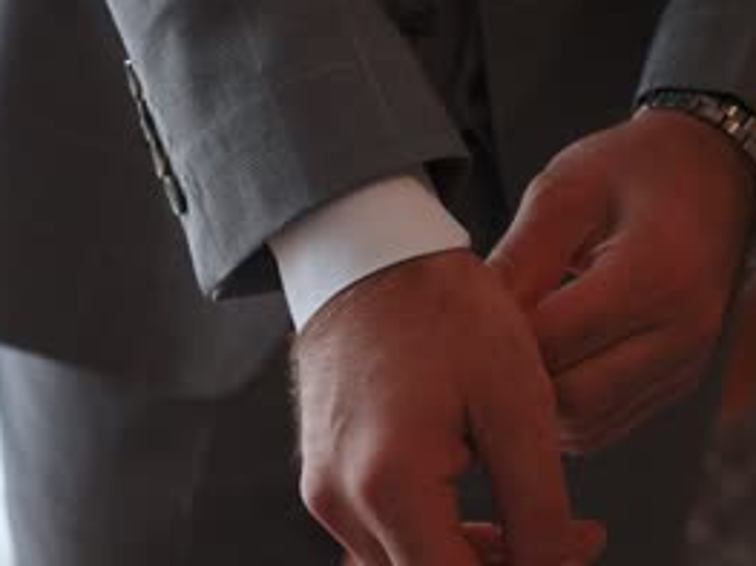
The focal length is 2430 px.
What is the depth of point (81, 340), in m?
1.189
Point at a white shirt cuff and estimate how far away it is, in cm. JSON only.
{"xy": [360, 239], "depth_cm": 90.5}
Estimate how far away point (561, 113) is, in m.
1.197
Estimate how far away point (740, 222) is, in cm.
104.6
